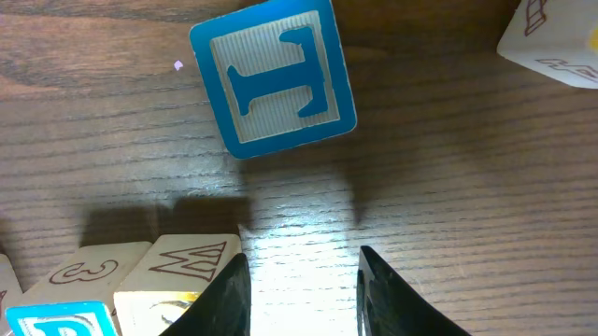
Lining up the fingers on the block at (268, 50) means moving them 1 centimetre to the left and 7 centimetres up.
The arm's lateral step to align the jaws with the wooden cube at (86, 279) is 6 centimetres to the left.
